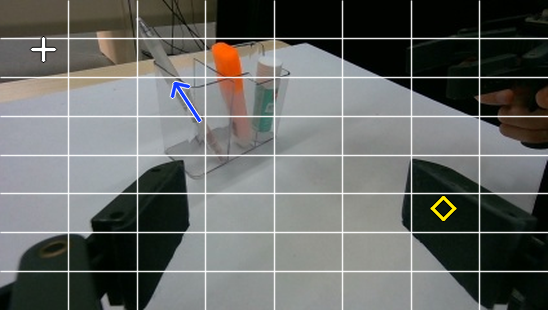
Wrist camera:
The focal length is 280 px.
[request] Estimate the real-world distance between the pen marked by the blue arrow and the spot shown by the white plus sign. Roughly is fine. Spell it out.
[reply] two hundred thirty-seven centimetres
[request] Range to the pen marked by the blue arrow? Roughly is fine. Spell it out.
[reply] twenty-three centimetres
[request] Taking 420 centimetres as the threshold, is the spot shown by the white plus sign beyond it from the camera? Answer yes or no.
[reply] no
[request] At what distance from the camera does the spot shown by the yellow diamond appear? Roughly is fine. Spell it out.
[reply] eight centimetres
